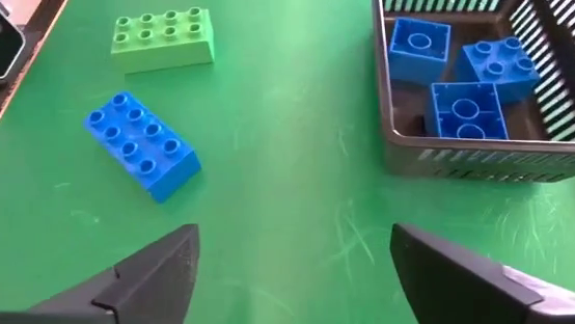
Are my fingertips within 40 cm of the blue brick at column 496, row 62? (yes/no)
yes
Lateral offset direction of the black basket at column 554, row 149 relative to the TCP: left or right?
right
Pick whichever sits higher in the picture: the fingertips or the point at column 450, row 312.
the fingertips
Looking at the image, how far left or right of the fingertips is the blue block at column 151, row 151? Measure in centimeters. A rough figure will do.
7 left
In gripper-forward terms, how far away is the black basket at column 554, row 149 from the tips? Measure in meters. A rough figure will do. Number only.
0.03
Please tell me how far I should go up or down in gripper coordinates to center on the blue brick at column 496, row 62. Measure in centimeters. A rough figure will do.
5 up
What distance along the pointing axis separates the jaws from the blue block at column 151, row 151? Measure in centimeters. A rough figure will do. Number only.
8
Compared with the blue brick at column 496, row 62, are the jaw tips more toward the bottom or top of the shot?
bottom
